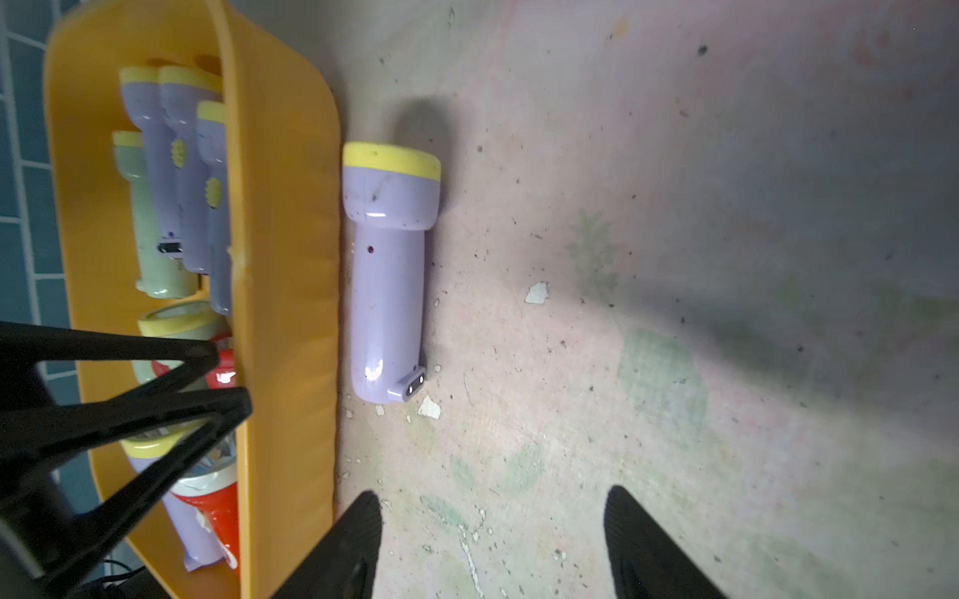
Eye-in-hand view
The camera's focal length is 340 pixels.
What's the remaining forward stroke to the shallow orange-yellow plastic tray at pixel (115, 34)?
16.8 cm
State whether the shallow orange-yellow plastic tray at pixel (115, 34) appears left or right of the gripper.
Left
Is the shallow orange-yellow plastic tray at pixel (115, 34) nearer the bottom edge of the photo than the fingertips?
No
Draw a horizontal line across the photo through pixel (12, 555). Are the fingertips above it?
Yes
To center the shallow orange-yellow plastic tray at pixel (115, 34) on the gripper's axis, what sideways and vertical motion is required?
Left: 20.7 cm / up: 13.2 cm
